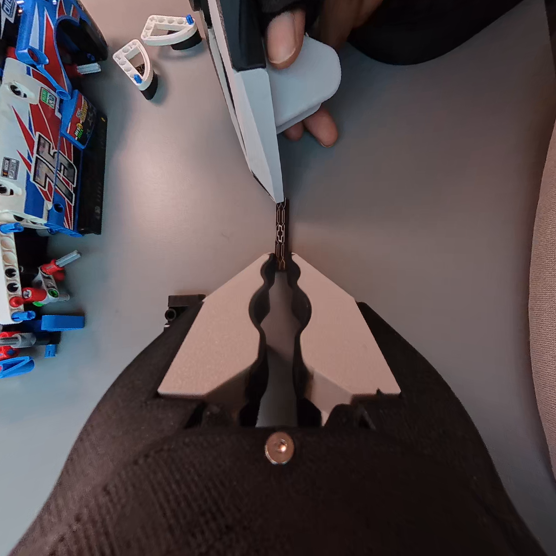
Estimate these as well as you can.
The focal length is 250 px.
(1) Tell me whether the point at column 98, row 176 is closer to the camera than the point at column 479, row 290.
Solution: No
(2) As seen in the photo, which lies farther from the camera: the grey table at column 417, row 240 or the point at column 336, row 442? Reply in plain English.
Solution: Of the grey table at column 417, row 240 and the point at column 336, row 442, the one sitting further away is the grey table at column 417, row 240.
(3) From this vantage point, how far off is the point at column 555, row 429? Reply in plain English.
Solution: The camera's distance to the point at column 555, row 429 comes out to 12.0 cm.
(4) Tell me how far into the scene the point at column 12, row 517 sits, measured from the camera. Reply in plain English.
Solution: From the viewpoint of this photo, the point at column 12, row 517 is 14.4 cm away.
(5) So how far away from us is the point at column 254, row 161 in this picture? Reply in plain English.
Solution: The camera is separated from the point at column 254, row 161 by 14.1 cm.
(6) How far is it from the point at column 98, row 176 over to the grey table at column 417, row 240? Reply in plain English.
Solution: The vector from the point at column 98, row 176 to the grey table at column 417, row 240 has a length of 22.2 cm.
